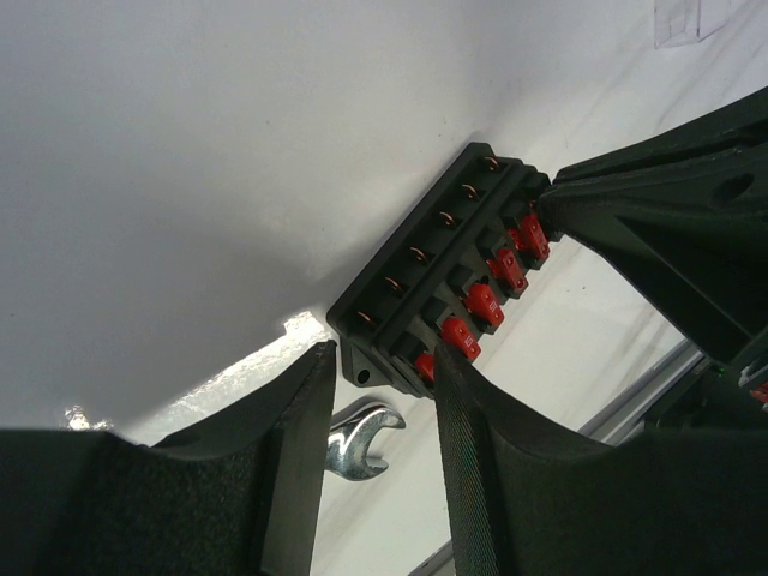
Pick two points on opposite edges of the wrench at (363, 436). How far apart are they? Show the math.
Physical size ≈ 3.3 cm
Edge pixels: (346, 478), (379, 402)
Size in pixels = √((379 − 346)² + (478 − 402)²) = 83 px
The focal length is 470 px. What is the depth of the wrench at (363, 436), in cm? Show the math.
Distance from the camera = focal length × physical size ÷ size in pixels = 470 × 3.3 ÷ 83 = 18.7 cm
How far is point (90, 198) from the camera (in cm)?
11.4
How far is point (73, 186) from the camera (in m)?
0.111
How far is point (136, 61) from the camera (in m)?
0.113
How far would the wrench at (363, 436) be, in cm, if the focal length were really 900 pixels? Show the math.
Distance from the camera = focal length × physical size ÷ size in pixels = 900 × 3.3 ÷ 83 = 35.8 cm
